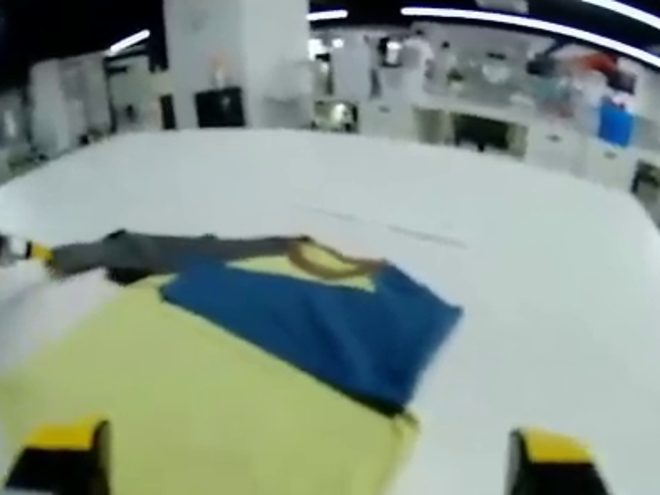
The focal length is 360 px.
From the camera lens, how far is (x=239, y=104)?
2.67m

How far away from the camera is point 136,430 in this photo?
22.0 cm

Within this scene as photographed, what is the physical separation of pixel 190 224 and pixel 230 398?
373 mm

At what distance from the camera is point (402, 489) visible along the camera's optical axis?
0.624 feet

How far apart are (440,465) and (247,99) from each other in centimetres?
294.2

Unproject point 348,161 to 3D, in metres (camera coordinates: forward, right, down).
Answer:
(0.860, 0.047, -0.212)

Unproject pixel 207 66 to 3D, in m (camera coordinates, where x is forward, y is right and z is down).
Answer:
(2.672, -1.039, -1.610)

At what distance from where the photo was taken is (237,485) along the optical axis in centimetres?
19.1

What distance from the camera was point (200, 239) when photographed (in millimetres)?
496

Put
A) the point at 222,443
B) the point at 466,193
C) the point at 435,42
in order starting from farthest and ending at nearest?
the point at 435,42, the point at 466,193, the point at 222,443

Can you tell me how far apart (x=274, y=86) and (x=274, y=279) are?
9.525 ft

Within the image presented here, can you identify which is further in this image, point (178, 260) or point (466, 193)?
point (466, 193)

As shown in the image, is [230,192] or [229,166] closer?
[230,192]

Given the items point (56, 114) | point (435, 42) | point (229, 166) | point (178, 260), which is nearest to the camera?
point (178, 260)

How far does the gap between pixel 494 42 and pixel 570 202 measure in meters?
6.38

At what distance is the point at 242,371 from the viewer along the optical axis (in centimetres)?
28.4

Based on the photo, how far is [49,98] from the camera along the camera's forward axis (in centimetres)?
402.6

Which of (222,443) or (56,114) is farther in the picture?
(56,114)

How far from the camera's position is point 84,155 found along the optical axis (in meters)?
1.31

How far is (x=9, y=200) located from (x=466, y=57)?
6.82 m

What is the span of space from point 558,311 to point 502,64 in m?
6.36

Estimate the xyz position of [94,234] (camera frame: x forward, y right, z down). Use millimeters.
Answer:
(541, -425, -30)

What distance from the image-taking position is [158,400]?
0.25 m
